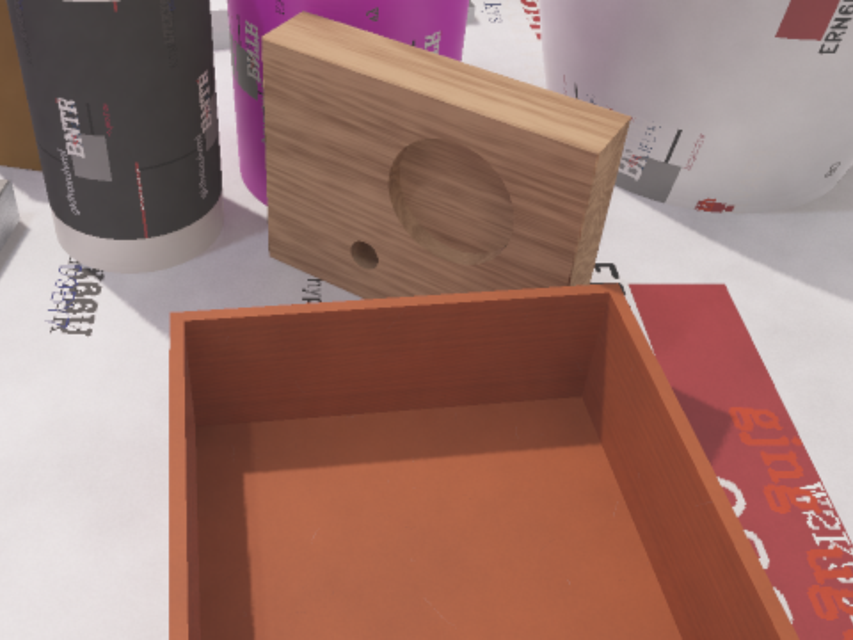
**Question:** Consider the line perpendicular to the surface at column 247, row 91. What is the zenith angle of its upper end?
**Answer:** 89 degrees.

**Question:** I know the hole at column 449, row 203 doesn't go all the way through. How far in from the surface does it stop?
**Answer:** 0.007 m.

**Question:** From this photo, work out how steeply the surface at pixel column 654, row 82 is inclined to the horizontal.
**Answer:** 78 degrees.

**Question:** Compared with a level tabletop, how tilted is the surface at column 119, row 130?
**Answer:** 90 degrees.

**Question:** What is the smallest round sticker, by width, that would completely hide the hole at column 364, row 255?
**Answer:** 0.011 m.

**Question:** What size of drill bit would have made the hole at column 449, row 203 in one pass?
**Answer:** 0.043 m.

